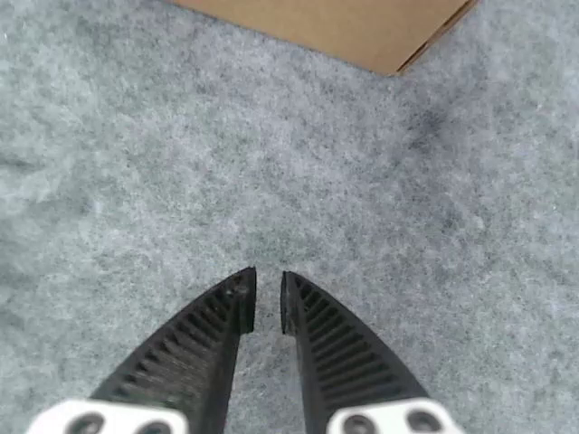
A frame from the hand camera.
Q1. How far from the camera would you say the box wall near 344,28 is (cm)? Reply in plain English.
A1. The box wall near 344,28 sits 18.4 cm from the camera.

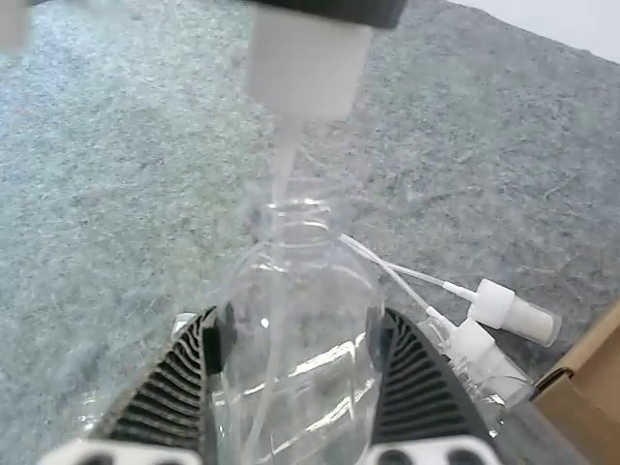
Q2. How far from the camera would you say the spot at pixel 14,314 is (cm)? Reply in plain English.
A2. The spot at pixel 14,314 sits 26.6 cm from the camera.

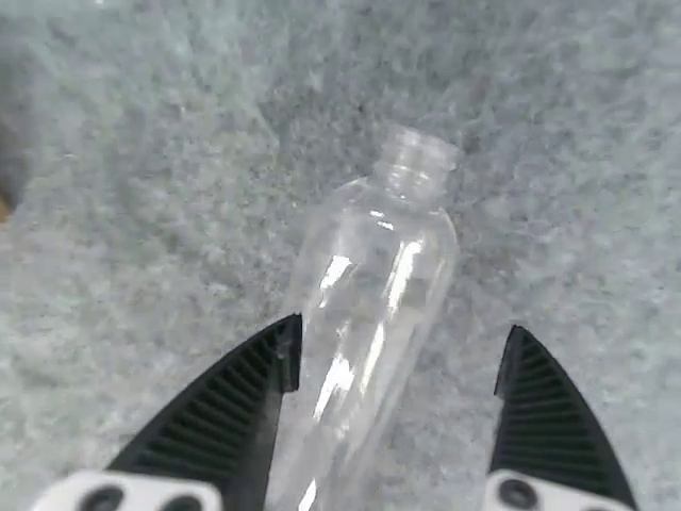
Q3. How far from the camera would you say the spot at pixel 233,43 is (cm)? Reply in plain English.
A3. The spot at pixel 233,43 sits 13.2 cm from the camera.

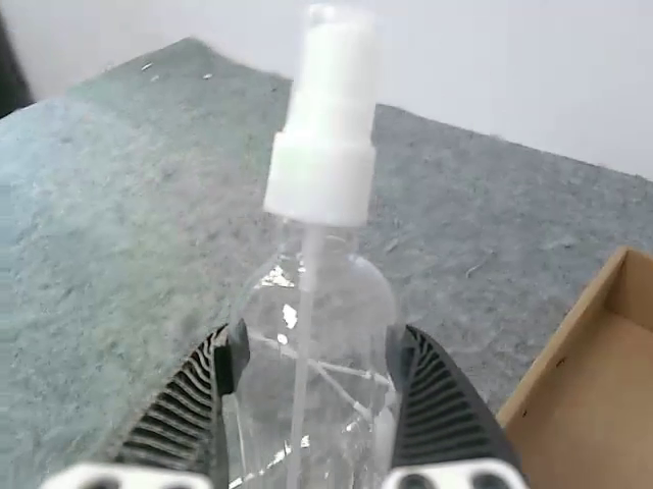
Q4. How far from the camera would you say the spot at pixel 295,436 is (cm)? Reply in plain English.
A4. The spot at pixel 295,436 sits 13.0 cm from the camera.

